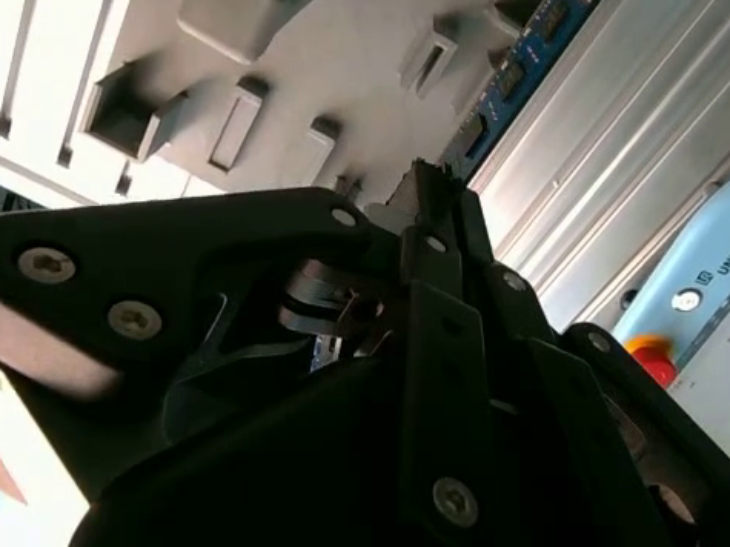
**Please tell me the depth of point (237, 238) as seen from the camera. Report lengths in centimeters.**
Point (237, 238) appears at a camera distance of 9.9 cm.

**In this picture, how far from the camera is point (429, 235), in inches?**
The range from the camera to point (429, 235) is 5.0 in.

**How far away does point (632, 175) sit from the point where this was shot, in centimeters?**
The camera is separated from point (632, 175) by 36.4 cm.

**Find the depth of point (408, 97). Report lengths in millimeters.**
Point (408, 97) sits 344 mm from the camera.

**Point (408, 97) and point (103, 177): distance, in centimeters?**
The distance of point (408, 97) from point (103, 177) is about 20.6 cm.

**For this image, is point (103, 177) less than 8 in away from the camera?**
No.

